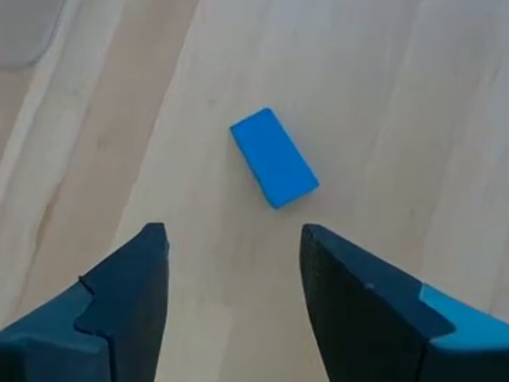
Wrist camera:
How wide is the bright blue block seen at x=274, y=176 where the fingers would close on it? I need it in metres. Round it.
Maybe 0.03 m.
